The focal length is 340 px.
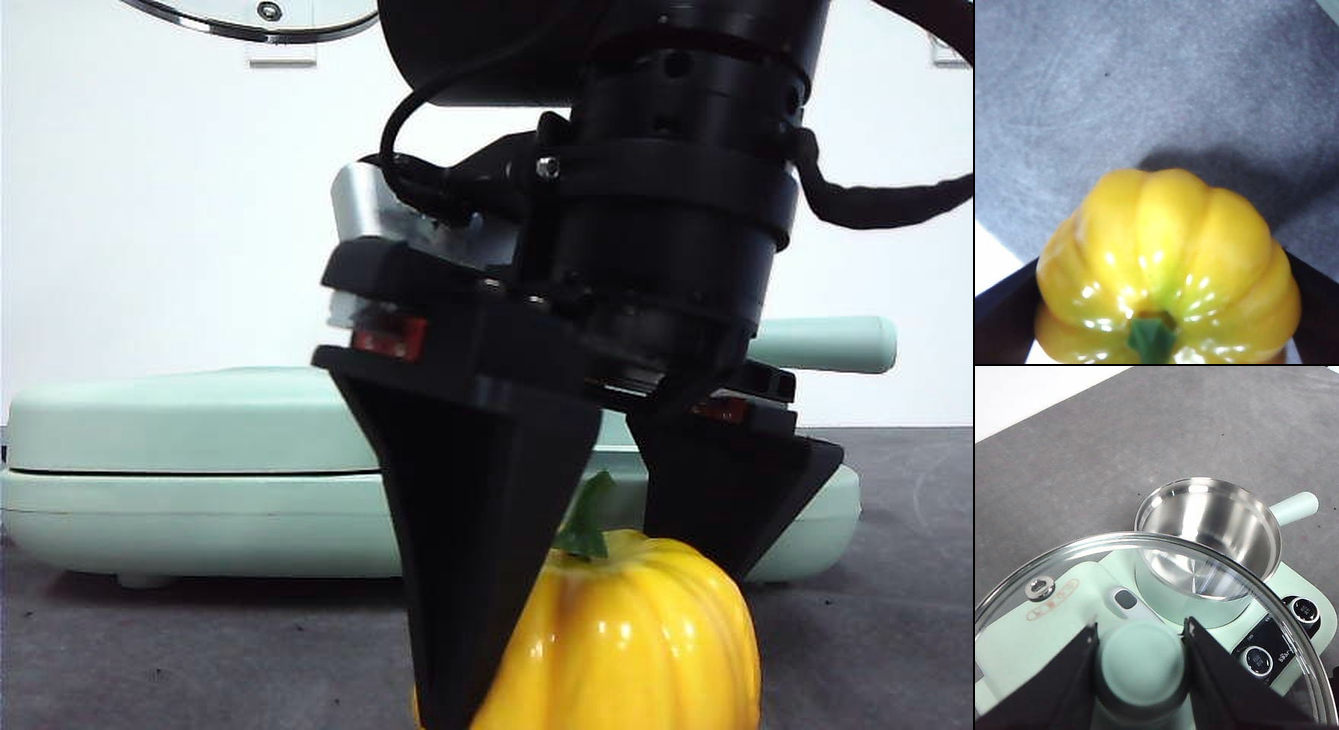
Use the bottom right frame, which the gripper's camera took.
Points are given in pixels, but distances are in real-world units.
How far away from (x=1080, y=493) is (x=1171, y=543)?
421mm

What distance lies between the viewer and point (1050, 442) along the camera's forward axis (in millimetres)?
638

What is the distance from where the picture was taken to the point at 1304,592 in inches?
17.00

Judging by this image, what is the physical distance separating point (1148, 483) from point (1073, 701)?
1.743 feet

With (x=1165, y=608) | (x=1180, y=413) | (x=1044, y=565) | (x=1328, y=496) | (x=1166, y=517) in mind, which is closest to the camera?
(x=1044, y=565)

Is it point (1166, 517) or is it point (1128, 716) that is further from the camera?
point (1166, 517)

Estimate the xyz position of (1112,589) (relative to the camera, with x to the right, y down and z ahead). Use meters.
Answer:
(-0.023, 0.021, 0.172)

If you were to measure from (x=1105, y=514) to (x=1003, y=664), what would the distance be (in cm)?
42.3

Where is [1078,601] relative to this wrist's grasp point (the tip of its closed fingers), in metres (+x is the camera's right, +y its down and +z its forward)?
(-0.032, -0.005, 0.037)

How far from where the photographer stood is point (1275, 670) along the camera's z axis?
376 millimetres

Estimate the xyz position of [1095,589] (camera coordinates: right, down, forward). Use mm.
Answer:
(-30, 20, 168)

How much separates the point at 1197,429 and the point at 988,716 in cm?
67.9

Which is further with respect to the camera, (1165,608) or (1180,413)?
(1180,413)

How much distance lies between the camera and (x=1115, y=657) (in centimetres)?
10.4

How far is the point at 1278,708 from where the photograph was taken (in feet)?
0.234

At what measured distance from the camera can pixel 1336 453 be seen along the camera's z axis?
66.4 centimetres

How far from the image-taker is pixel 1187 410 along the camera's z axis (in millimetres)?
713

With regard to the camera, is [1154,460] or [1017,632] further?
[1154,460]

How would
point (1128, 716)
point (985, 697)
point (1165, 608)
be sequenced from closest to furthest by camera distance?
point (1128, 716), point (985, 697), point (1165, 608)

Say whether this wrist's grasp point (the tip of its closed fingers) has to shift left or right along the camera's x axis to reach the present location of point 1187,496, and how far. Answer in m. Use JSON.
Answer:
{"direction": "right", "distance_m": 0.040}

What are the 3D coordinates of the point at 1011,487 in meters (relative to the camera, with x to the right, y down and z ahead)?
(-0.244, -0.102, 0.571)

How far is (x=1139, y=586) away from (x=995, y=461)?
0.395 metres

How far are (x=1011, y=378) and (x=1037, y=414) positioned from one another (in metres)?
0.095

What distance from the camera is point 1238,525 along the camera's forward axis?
412 mm

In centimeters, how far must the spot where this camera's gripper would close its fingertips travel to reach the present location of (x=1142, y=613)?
3.1

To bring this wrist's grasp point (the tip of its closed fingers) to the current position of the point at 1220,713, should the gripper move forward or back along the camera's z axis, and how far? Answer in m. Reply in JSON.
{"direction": "back", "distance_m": 0.043}

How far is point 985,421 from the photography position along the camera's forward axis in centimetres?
61.1
